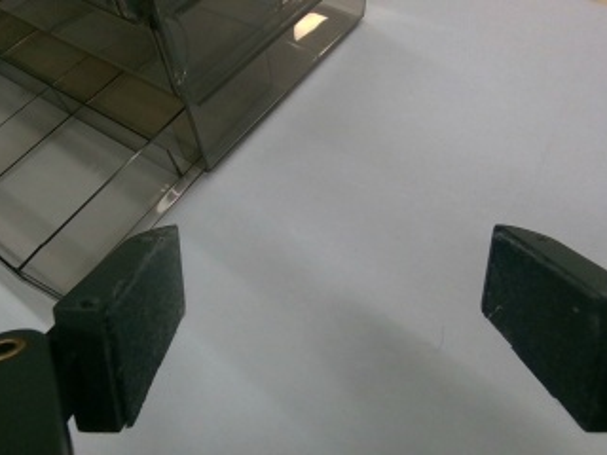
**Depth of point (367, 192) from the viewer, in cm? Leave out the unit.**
17.7

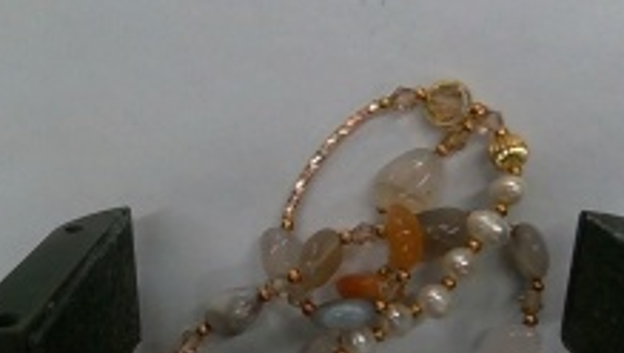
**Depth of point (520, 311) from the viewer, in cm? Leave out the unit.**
10.6

